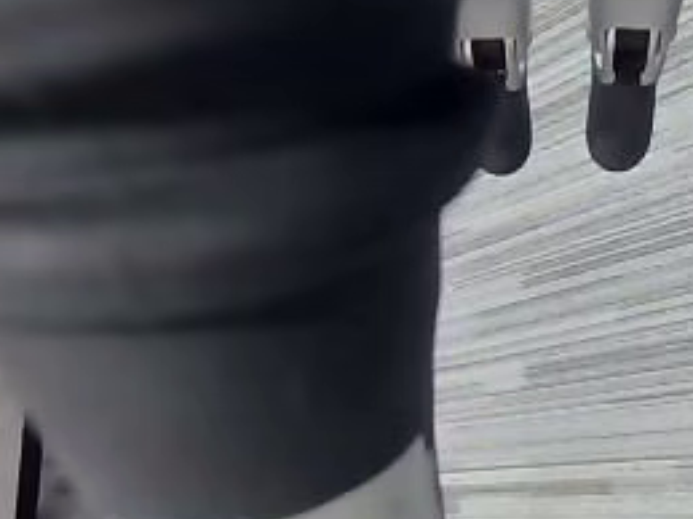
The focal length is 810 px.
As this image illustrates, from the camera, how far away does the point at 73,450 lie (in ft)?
0.22

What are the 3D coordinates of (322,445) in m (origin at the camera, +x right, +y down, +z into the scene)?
(-0.002, 0.015, 0.064)

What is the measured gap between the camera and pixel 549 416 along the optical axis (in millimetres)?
853

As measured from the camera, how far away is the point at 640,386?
75.6 centimetres

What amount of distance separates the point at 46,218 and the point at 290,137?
0.01m

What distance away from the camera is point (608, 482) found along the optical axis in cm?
76.3

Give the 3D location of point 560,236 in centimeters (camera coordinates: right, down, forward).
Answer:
(24.4, -2.8, 90.7)

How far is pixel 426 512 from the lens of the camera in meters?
0.07

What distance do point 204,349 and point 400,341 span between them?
0.051 ft

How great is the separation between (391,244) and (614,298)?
80.4cm

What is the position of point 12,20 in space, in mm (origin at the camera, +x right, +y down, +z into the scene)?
(-16, -11, 46)

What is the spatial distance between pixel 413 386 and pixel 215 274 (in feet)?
0.07

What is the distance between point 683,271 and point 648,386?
11.8 cm

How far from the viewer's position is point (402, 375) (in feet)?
0.22

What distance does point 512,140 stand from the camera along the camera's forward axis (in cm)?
15.8

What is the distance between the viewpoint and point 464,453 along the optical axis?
3.154 ft

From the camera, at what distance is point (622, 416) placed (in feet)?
2.52

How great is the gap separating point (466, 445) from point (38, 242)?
3.109 ft
